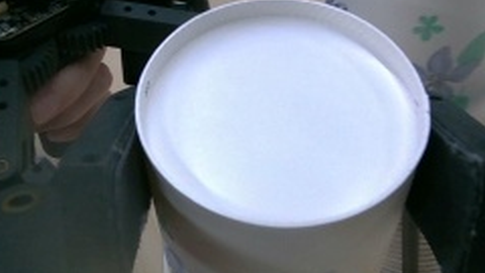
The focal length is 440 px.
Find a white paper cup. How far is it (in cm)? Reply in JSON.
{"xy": [281, 108], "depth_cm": 8.1}
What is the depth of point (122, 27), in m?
0.180
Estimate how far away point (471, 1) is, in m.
0.127
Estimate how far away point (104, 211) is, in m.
0.068
